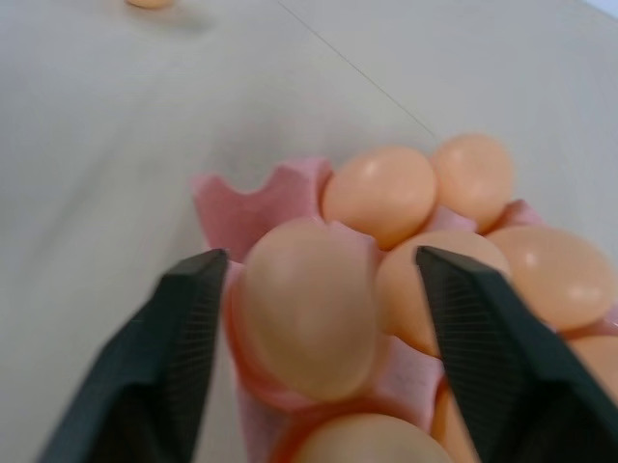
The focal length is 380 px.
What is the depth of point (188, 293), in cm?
7.3
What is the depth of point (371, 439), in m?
0.091
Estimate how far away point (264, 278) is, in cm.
10.9
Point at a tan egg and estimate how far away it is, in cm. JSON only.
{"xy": [380, 195], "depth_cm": 14.6}
